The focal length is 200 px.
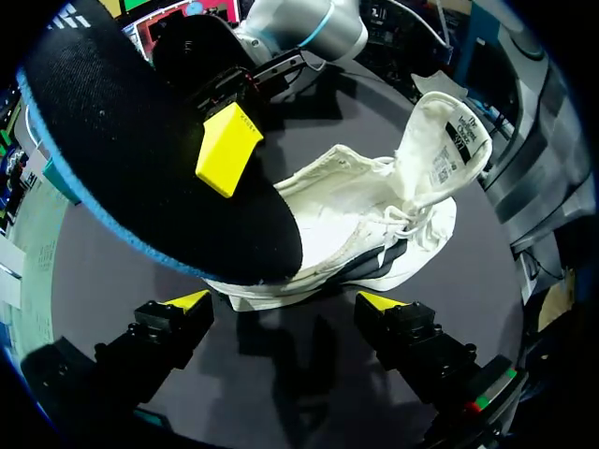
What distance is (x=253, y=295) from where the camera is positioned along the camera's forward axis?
137 millimetres

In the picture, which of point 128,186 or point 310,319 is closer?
point 128,186

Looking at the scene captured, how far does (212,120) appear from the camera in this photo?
0.259 ft

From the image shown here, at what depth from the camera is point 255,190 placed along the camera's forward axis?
0.357 ft

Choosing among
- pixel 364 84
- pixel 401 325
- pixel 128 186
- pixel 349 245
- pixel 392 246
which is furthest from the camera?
pixel 364 84

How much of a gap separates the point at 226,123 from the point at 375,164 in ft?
0.361

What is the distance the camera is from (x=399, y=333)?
63 millimetres

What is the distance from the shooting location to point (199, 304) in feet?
0.265

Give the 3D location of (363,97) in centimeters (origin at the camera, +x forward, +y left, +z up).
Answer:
(38.5, -17.0, 30.4)

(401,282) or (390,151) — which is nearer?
(401,282)

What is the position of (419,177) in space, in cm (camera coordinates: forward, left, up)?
(13.1, -10.0, 3.7)

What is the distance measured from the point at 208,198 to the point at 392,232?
0.372 feet

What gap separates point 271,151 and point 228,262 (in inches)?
9.93

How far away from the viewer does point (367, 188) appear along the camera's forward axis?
0.529 feet

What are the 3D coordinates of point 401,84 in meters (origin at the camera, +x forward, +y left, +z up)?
(1.938, -1.518, 1.944)

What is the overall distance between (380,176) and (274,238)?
10.0cm

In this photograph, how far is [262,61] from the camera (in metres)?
0.168

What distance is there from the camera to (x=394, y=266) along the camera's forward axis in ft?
0.539

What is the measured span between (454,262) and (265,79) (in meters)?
0.299

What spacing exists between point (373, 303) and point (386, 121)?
1.260ft

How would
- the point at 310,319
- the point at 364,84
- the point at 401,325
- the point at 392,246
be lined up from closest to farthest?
the point at 401,325, the point at 392,246, the point at 310,319, the point at 364,84

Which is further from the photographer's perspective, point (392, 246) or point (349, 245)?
point (392, 246)

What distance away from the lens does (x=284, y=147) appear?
0.954 ft
